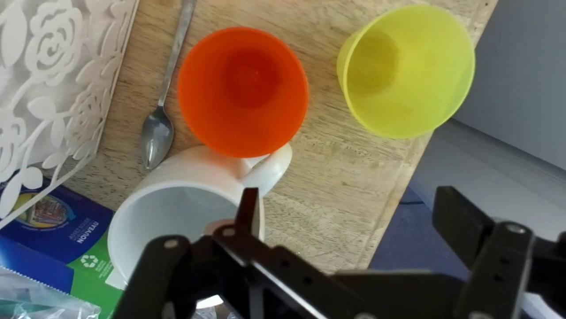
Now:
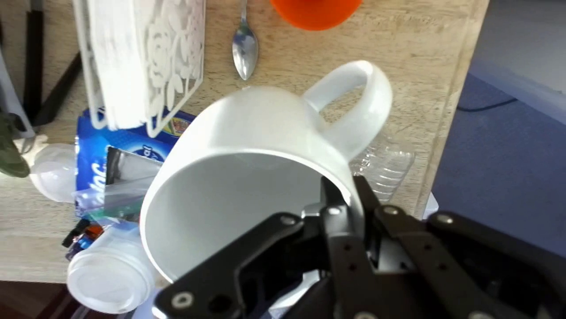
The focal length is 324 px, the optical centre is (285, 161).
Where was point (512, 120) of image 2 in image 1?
[430, 218]
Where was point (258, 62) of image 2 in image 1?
[170, 151]
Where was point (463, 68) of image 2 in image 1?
[392, 207]
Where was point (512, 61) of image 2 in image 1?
[438, 181]
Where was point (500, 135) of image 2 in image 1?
[419, 230]
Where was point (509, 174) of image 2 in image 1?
[422, 268]
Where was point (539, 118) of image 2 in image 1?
hidden
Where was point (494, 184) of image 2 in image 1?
hidden
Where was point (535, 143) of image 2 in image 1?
[447, 244]
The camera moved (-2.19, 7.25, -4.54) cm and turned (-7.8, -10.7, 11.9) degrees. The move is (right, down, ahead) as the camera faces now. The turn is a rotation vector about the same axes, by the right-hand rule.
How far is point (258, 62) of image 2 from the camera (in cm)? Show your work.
Match in image 1: (170, 151)
Lens distortion: small
Corrected for the turn = (170, 151) rotated by (7.8, 10.7, -11.9) degrees = (230, 125)
Disparity in y = 125 - 62 = 63 px
Pixels from centre = 125 - 161 = -36 px
Depth = (focal length · move down - pixels from centre · move ahead) / disparity = (324 · 7.25 - (-36) · (-4.54)) / 63 = (2349 - 163.44) / 63 = 2185.56 / 63 = 34.7 cm
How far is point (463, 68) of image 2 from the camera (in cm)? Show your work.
Match in image 1: (392, 207)
Lens distortion: small
Corrected for the turn = (392, 207) rotated by (7.8, 10.7, -11.9) degrees = (467, 133)
Disparity in y = 133 - 68 = 65 px
Pixels from centre = 133 - 161 = -28 px
Depth = (focal length · move down - pixels from centre · move ahead) / disparity = (324 · 7.25 - (-28) · (-4.54)) / 65 = (2349 - 127.12) / 65 = 2221.88 / 65 = 34.2 cm
